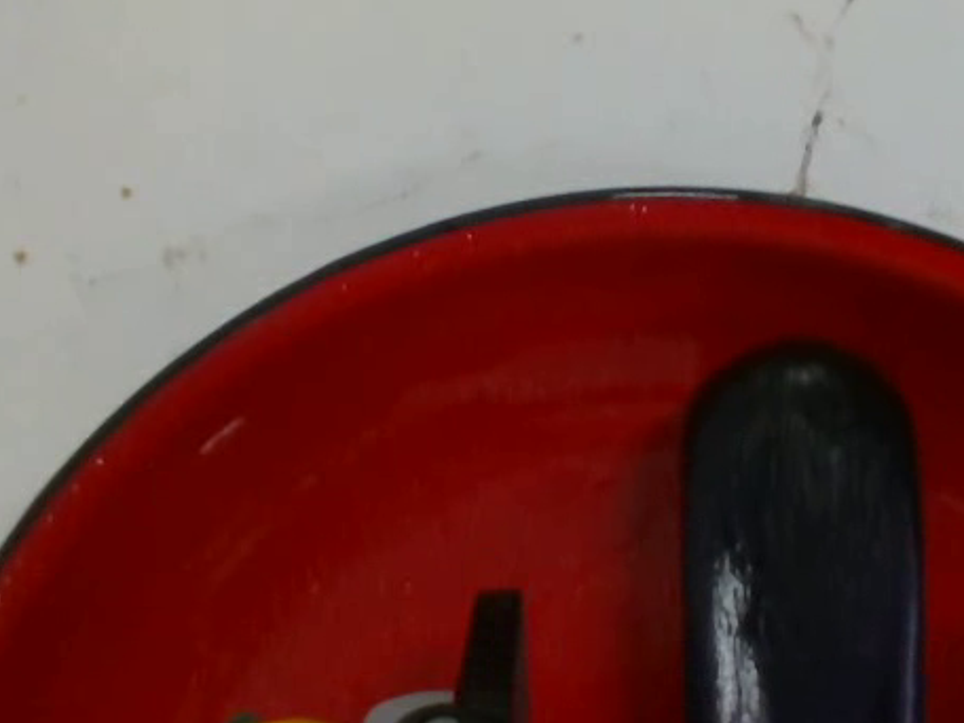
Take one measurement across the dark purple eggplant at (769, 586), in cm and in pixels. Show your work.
Physical span ≈ 3.5 cm
Endpoints: (686, 586), (922, 586)
Span in pixels = 922 − 686 = 236 px
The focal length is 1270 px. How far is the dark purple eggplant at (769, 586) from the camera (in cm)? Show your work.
Distance = focal length × physical span / span in pixels = 1270 × 3.5 / 236 = 18.8 cm
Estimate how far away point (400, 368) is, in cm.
22.9
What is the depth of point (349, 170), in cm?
25.8
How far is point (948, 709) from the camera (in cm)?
21.6
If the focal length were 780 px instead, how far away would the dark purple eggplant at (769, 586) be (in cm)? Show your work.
Distance = focal length × physical span / span in pixels = 780 × 3.5 / 236 = 11.6 cm
